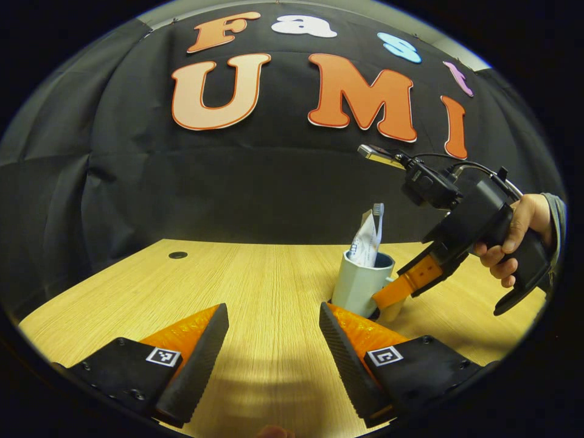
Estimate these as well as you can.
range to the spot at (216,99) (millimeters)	424
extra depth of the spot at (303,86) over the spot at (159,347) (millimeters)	370
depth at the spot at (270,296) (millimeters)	337
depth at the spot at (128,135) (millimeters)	418
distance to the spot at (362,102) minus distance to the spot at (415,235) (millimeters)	-177
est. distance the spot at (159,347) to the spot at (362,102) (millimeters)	681
